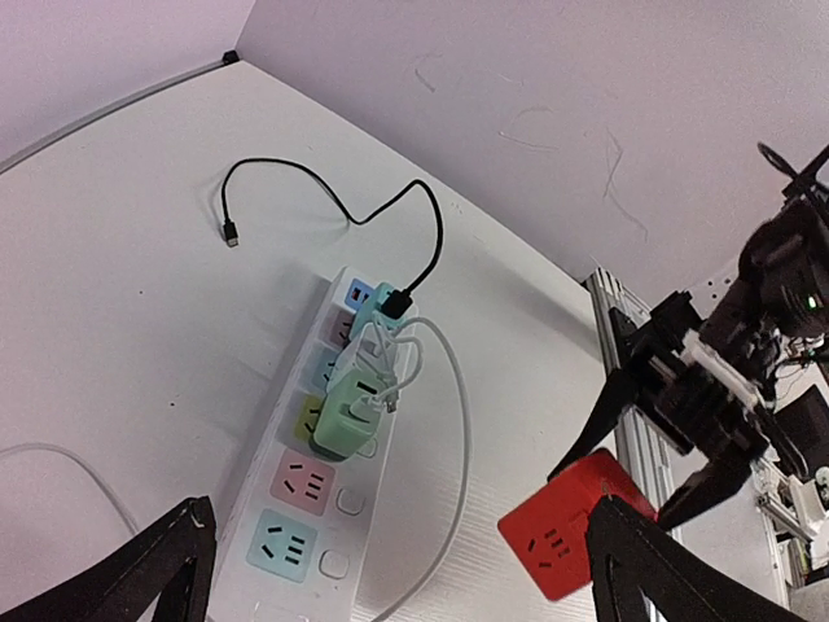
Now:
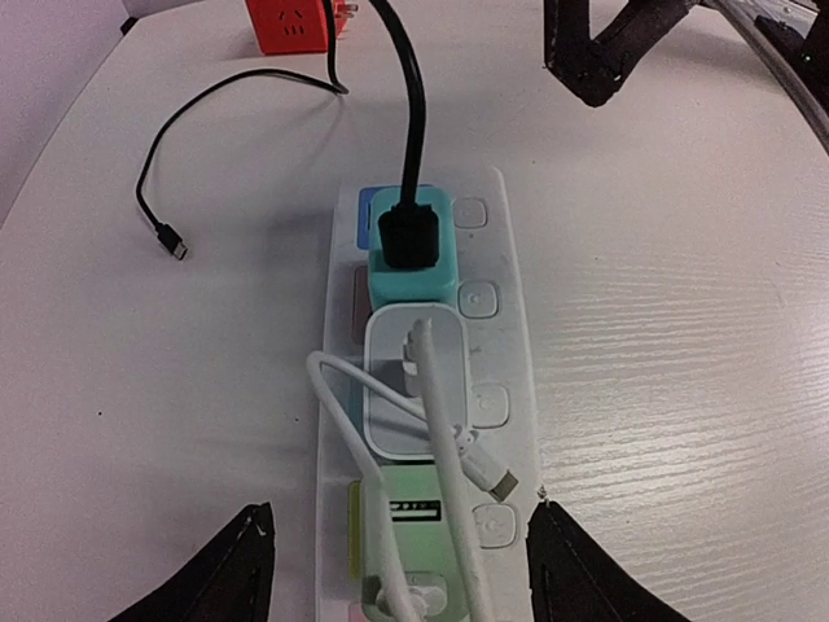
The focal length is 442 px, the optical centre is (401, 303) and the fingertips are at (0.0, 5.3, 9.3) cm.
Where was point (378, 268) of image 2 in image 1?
[376, 308]
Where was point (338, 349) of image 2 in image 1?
[321, 337]
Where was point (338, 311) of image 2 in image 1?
[325, 323]
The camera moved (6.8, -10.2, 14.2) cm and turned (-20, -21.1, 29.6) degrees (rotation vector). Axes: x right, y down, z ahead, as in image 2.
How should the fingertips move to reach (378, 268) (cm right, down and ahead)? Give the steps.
Same point in image 1: (376, 308)
Lens distortion: small
Without the rotation = (376, 308) rotated by (20, 21.1, -29.6) degrees = (504, 118)
Shift in y = 118 - 268 = -150 px
Pixels from centre = 118 - 303 = -185 px
Depth = (focal length * move down - pixels from centre * move ahead) / shift = (442 * (-10.2) - (-185) * 14.2) / (-150) = (-4508.4 - (-2627)) / (-150) = -1881.4 / (-150) = 12.5 cm
Right of the camera = (x - centre x) * depth / focal length = (378 - 401) * 12.5 / 442 = -0.7 cm
Down from the camera = (y - centre y) * depth / focal length = (268 - 303) * 12.5 / 442 = -1.0 cm
From the fingertips = (right, down, depth) - fingertips = (-0.7, -1.0, 12.5) - (0.0, 5.3, 9.3) = (-0.7, -6.3, 3.2) cm
Between the fingers? no
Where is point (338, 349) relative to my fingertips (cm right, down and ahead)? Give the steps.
Same point in image 1: (321, 337)
Lens distortion: small
Without the rotation = (321, 337) rotated by (20, 21.1, -29.6) degrees = (467, 179)
Shift in y = 179 - 349 = -170 px
Pixels from centre = 179 - 303 = -124 px
Depth = (focal length * move down - pixels from centre * move ahead) / shift = (442 * (-10.2) - (-124) * 14.2) / (-170) = (-4508.4 - (-1760.8)) / (-170) = -2747.6 / (-170) = 16.2 cm
Right of the camera = (x - centre x) * depth / focal length = (338 - 401) * 16.2 / 442 = -2.3 cm
Down from the camera = (y - centre y) * depth / focal length = (349 - 303) * 16.2 / 442 = 1.7 cm
From the fingertips = (right, down, depth) - fingertips = (-2.3, 1.7, 16.2) - (0.0, 5.3, 9.3) = (-2.3, -3.6, 6.9) cm
Between the fingers? no
